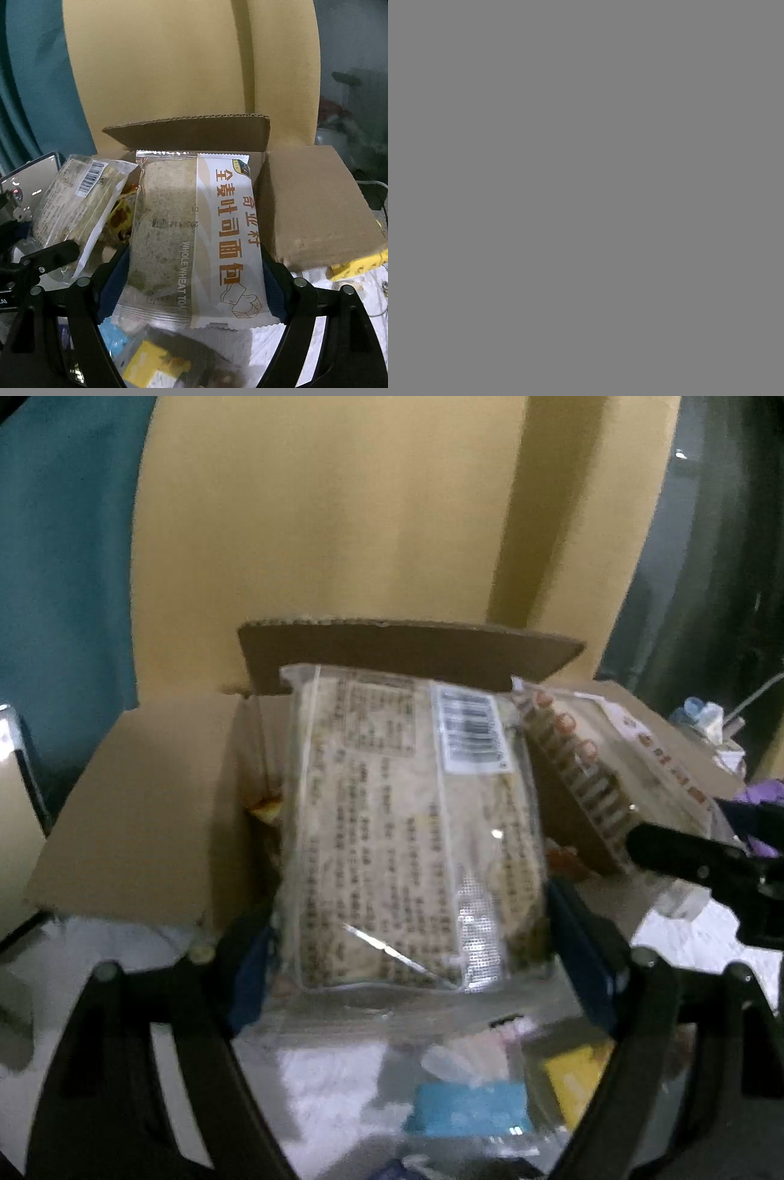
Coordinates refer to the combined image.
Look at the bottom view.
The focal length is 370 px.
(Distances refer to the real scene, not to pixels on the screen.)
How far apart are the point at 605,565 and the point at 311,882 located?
1.134 ft

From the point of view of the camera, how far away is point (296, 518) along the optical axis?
202 mm

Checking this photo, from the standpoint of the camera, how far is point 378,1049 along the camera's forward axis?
0.634 feet

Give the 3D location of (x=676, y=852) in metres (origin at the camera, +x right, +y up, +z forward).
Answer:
(0.107, -0.025, 0.109)

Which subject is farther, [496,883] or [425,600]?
[425,600]

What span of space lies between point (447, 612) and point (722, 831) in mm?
301

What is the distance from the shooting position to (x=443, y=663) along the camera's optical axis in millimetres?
279

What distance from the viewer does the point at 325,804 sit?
98mm

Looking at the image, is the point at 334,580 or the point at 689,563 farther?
the point at 689,563

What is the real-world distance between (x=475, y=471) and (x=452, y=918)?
357mm

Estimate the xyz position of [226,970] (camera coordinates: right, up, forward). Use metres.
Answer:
(-0.038, -0.041, 0.070)

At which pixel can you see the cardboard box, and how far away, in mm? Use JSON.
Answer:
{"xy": [140, 812], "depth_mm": 163}

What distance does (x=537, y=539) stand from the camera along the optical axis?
10.21 inches

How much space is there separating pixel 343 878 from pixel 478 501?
344 mm

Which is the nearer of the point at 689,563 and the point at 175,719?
the point at 175,719

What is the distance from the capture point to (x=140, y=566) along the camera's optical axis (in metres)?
0.182

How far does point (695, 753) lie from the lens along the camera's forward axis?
25.0 centimetres

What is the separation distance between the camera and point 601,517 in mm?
213
